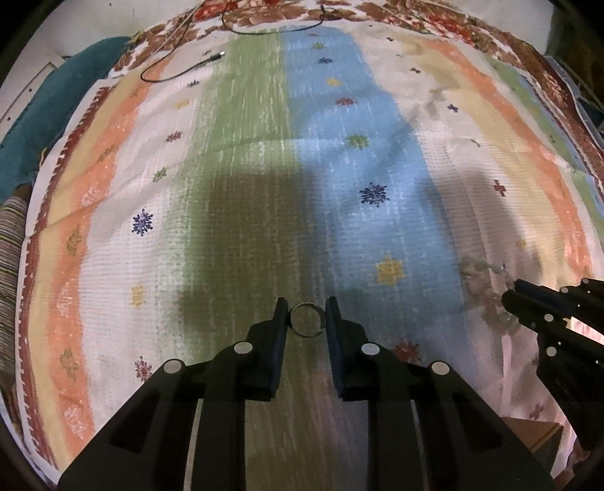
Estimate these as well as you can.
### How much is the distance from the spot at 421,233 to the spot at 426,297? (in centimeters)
distance from the spot at 421,233 to the spot at 426,297 is roughly 4.7 cm

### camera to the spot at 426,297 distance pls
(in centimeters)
The distance from the camera to the spot at 426,297 is 14.2 cm.

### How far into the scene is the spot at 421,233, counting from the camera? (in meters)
From the lens, the spot at 421,233 is about 0.155 m away.

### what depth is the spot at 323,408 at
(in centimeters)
The estimated depth of the spot at 323,408 from the camera is 11.8 cm.

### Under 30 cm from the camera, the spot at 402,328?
Yes.

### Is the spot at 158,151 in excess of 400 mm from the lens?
No.

